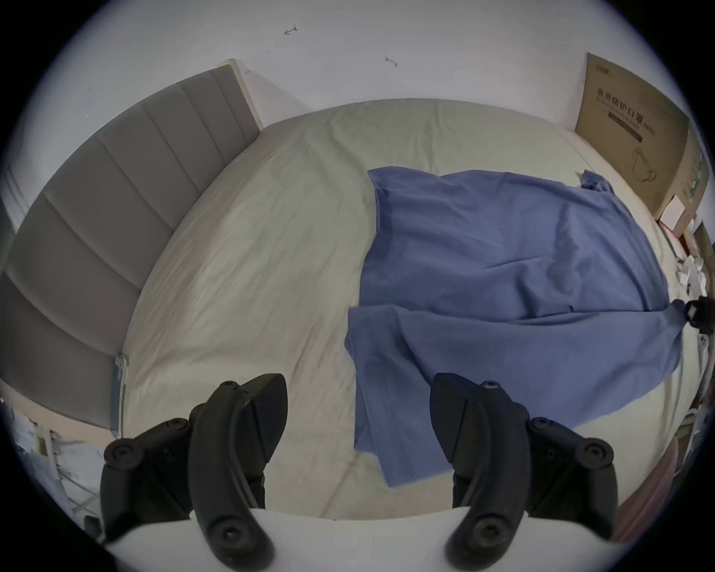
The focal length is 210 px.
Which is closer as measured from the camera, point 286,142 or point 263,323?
point 263,323

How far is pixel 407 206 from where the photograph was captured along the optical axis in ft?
0.816

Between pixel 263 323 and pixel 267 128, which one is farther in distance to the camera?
pixel 267 128

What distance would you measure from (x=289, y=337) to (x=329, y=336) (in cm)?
4.2

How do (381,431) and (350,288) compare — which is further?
(350,288)

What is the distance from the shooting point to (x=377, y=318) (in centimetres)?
19.1

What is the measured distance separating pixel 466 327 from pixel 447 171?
265 mm

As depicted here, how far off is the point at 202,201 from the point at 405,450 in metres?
0.628

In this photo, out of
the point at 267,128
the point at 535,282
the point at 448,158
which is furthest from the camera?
the point at 267,128

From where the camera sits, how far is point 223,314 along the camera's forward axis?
0.229m

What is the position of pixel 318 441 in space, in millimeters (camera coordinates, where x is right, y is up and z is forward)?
(-34, -133, 149)

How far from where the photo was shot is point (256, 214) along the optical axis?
31.8cm

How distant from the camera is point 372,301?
0.666 ft

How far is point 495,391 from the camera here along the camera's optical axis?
0.068 meters

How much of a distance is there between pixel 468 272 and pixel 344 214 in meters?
0.173

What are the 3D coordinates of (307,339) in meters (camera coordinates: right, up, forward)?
(-0.049, -0.051, 0.198)

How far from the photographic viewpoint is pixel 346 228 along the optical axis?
261 millimetres

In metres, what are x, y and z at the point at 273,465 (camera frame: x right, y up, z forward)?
(-0.078, -0.166, 0.140)

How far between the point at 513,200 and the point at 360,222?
0.226 metres

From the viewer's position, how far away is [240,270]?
0.260m

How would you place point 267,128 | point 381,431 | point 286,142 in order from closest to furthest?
point 381,431, point 286,142, point 267,128

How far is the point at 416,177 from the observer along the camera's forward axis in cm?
26.8

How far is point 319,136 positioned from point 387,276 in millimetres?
468
